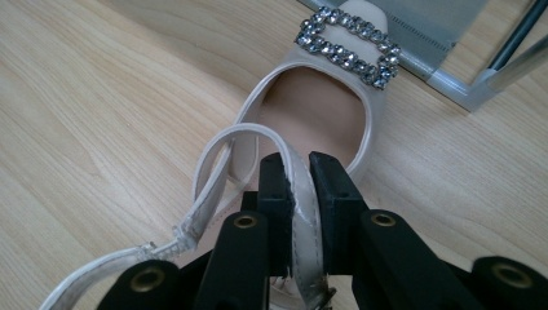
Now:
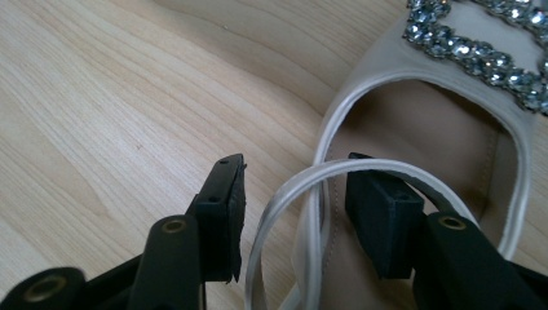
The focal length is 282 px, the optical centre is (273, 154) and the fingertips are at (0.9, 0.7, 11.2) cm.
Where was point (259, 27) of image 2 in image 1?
[220, 45]
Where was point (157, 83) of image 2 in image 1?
[145, 81]
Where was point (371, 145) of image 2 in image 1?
[285, 114]
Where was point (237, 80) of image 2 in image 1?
[202, 80]
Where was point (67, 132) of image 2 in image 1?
[75, 115]
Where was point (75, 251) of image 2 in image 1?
[72, 203]
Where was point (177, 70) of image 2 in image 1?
[160, 72]
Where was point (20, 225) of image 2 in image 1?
[29, 183]
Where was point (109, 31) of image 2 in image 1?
[113, 46]
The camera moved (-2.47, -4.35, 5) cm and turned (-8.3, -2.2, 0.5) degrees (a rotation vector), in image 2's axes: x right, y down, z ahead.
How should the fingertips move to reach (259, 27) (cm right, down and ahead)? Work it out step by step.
In image 1: (220, 45)
Lens distortion: small
Corrected for the turn = (220, 45) rotated by (8.3, 2.2, -0.5) degrees = (227, -4)
Parallax in x = 227 − 259 = -32 px
Pixels from centre = 227 − 273 = -46 px
Depth = (focal length × move right − pixels from centre × move ahead) / parallax = (282 × (-2.47) − (-46) × 5) / (-32) = (-696.54 − (-230)) / (-32) = -466.54 / (-32) = 14.6 cm
Right of the camera = (x − centre x) × depth / focal length = (259 − 273) × 14.6 / 282 = -0.7 cm
Down from the camera = (y − centre y) × depth / focal length = (27 − 154) × 14.6 / 282 = -6.6 cm
From the fingertips = (right, down, depth) − fingertips = (-0.7, -6.6, 14.6) − (0.9, 0.7, 11.2) = (-1.6, -7.3, 3.4) cm
Would the fingertips close on that exact spot? no
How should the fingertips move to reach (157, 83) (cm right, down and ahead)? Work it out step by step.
In image 1: (145, 81)
Lens distortion: small
Corrected for the turn = (145, 81) rotated by (8.3, 2.2, -0.5) degrees = (151, 38)
Parallax in y = 38 − 83 = -45 px
Pixels from centre = 38 − 154 = -116 px
Depth = (focal length × move down − pixels from centre × move ahead) / parallax = (282 × (-4.35) − (-116) × 5) / (-45) = (-1226.7 − (-580)) / (-45) = -646.7 / (-45) = 14.4 cm
Right of the camera = (x − centre x) × depth / focal length = (157 − 273) × 14.4 / 282 = -5.9 cm
Down from the camera = (y − centre y) × depth / focal length = (83 − 154) × 14.4 / 282 = -3.6 cm
From the fingertips = (right, down, depth) − fingertips = (-5.9, -3.6, 14.4) − (0.9, 0.7, 11.2) = (-6.8, -4.3, 3.2) cm
Would the fingertips close on that exact spot? no
